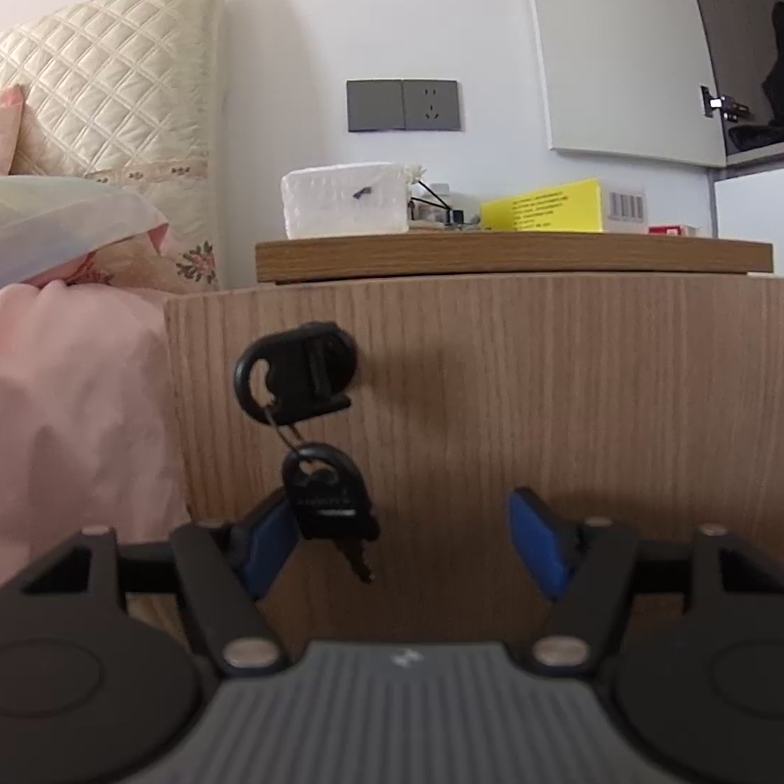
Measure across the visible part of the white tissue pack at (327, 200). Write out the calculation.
Physical size ~ 9.2 cm
Endpoints: (283, 203), (408, 196)
Apparent size = sqrt((408 - 283)**2 + (203 - 196)**2) = 125 px
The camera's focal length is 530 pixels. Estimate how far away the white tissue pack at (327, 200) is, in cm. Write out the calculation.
Depth = focal length * physical size / apparent size = 530 * 9.2 / 125 = 39.0 cm
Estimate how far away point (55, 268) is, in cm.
35.3
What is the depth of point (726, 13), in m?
0.721
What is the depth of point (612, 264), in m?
0.343
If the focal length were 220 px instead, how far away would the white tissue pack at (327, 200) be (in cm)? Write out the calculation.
Depth = focal length * physical size / apparent size = 220 * 9.2 / 125 = 16.2 cm
